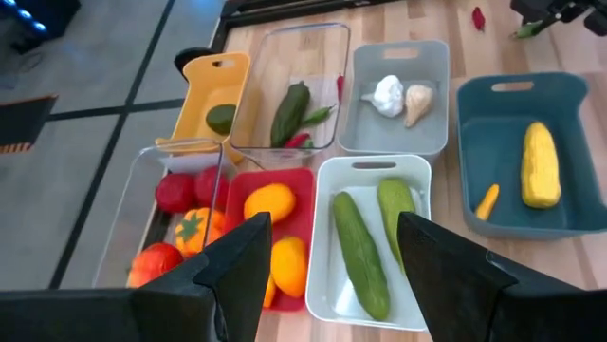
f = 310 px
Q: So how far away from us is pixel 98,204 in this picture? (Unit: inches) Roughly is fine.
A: I'd estimate 69 inches.
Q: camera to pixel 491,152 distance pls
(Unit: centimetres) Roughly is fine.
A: 43 centimetres or so.
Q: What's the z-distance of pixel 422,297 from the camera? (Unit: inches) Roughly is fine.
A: Depth: 3 inches.
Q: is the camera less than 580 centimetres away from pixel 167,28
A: yes
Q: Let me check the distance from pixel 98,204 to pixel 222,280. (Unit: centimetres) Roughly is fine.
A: The distance is about 206 centimetres.
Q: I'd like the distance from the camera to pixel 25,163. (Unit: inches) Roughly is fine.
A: I'd say 83 inches.
